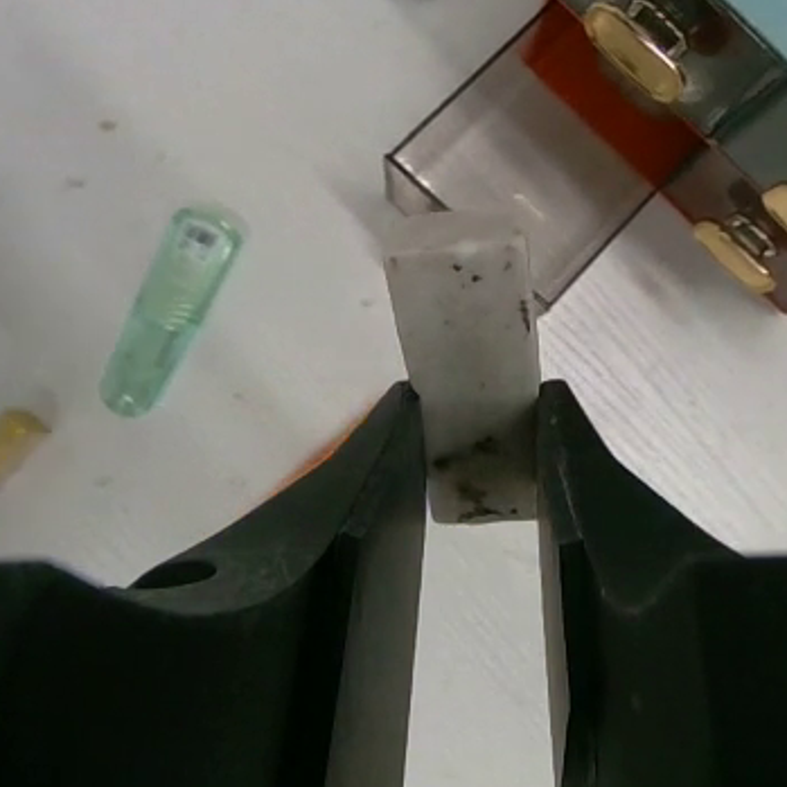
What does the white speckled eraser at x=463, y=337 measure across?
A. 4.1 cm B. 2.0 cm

B.

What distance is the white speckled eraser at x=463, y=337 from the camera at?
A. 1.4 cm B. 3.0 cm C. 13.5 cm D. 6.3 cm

C.

